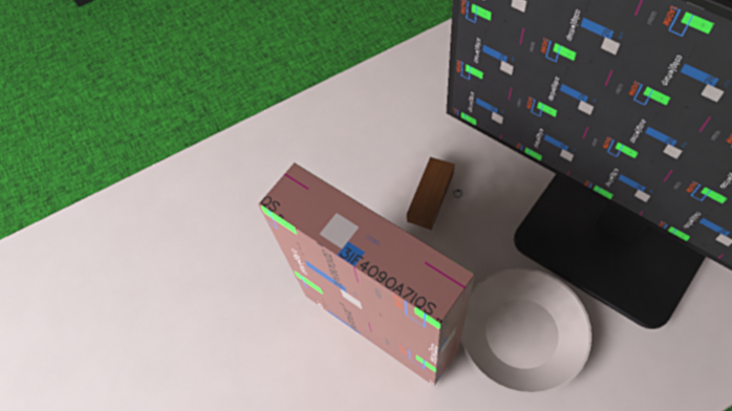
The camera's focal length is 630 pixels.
A string stretched from the box seen at (370, 272) to the monitor seen at (648, 127) would measure 32.0 centimetres.
From the block seen at (430, 193) to the surface at (558, 58) it is 29.0 centimetres.
The camera sees the block seen at (430, 193) at a depth of 87.3 centimetres.
Along the camera's viewing axis, the box seen at (370, 272) is 56.0 centimetres out.
